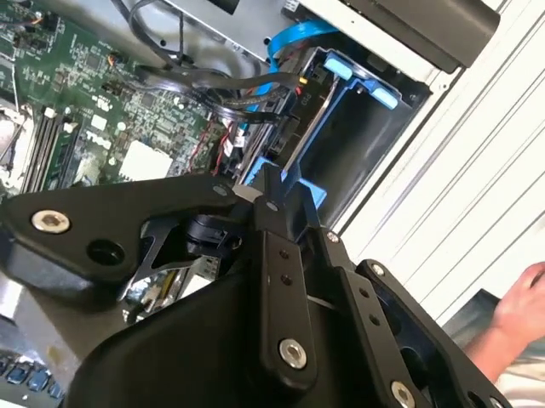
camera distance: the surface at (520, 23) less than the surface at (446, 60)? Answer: No
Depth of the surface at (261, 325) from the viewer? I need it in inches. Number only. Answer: 2.7
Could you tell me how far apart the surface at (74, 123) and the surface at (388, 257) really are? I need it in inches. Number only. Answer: 15.1
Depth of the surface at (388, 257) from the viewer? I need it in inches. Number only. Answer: 16.5
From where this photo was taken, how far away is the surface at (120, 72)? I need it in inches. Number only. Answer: 12.8
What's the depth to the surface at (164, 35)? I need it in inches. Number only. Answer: 12.7
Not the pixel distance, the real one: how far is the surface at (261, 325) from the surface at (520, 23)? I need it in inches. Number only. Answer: 15.2
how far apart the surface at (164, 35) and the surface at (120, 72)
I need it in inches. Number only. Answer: 2.2
